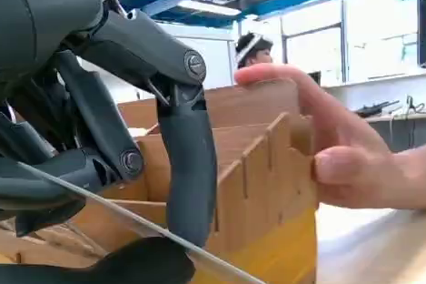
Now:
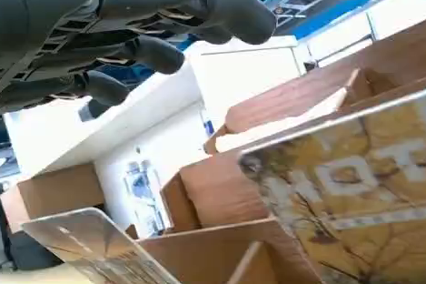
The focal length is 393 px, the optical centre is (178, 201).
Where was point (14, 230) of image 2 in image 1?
out of view
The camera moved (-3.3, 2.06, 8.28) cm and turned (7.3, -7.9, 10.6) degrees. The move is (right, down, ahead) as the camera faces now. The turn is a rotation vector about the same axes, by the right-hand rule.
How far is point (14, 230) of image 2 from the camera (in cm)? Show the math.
Match in image 1: out of view, so can't triangulate
Depth ~ 109.3 cm
